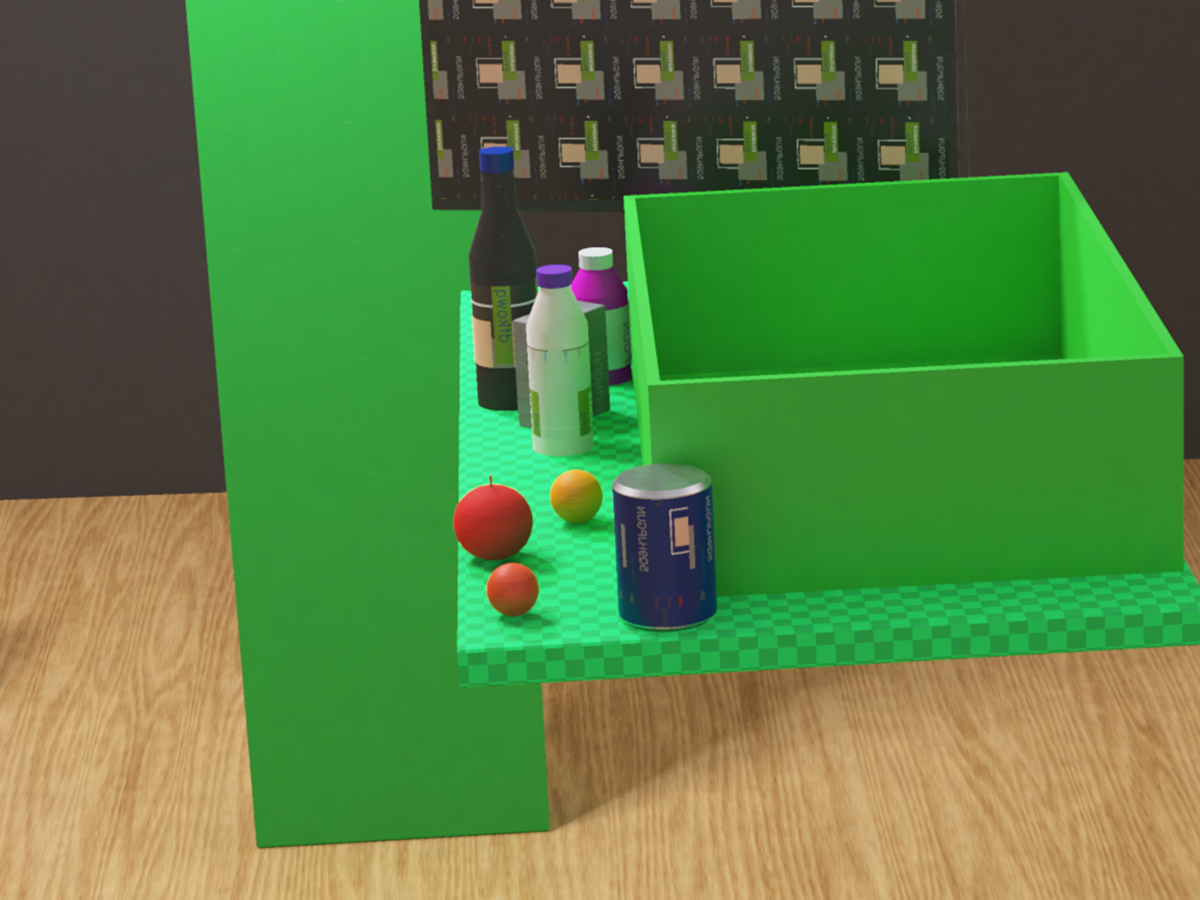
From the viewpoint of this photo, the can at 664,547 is 2.72 m away.
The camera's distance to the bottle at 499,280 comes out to 3.26 m.
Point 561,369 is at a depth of 3.14 m.
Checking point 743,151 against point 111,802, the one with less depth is point 743,151.
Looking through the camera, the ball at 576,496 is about 2.97 m away.
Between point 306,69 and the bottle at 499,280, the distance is 1.07 m.
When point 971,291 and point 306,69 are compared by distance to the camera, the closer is point 971,291.
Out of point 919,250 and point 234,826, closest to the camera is point 919,250.
